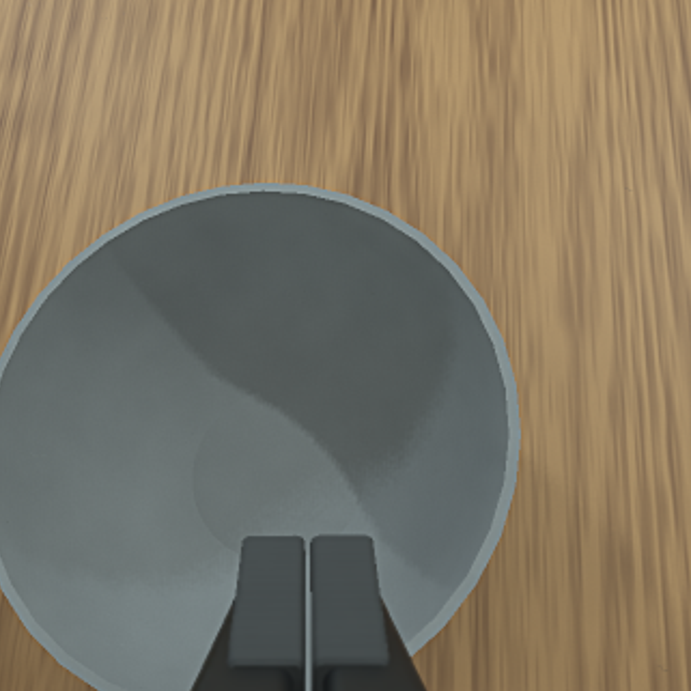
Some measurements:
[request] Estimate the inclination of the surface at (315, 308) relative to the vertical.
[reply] 40 deg
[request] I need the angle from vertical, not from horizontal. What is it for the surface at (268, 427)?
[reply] 90 deg
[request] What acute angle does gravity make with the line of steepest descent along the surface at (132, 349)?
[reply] 34 deg
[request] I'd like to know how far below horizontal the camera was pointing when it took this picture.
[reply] 67 deg
